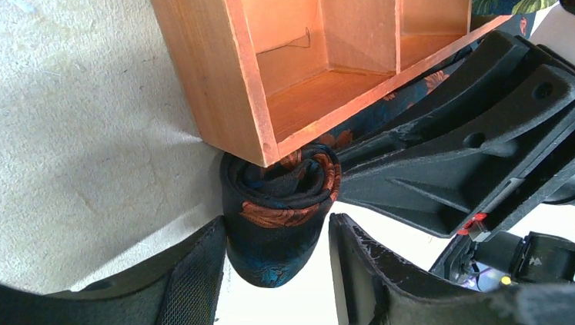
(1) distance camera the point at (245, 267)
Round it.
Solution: Roughly 14 centimeters
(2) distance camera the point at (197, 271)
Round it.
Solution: Roughly 10 centimeters
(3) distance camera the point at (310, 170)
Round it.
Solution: Roughly 15 centimeters
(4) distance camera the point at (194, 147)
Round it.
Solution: Roughly 15 centimeters
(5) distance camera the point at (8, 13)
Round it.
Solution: Roughly 10 centimeters
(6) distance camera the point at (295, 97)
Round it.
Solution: Roughly 16 centimeters
